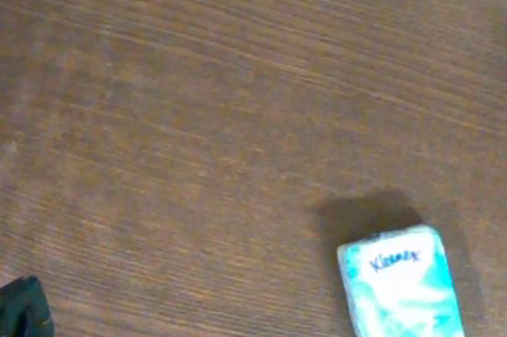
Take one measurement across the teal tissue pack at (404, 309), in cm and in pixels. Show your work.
Physical size: about 5.3 cm
Endpoints: (353, 321), (455, 298)
Apparent size = sqrt((455 - 353)^2 + (321 - 298)^2) = 105 px
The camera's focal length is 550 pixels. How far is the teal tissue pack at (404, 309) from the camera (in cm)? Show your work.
Depth = focal length * physical size / apparent size = 550 * 5.3 / 105 = 27.8 cm
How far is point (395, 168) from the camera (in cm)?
31.8
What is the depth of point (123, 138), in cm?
30.3
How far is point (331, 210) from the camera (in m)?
0.309
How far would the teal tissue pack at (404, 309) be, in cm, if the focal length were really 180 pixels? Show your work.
Depth = focal length * physical size / apparent size = 180 * 5.3 / 105 = 9.1 cm
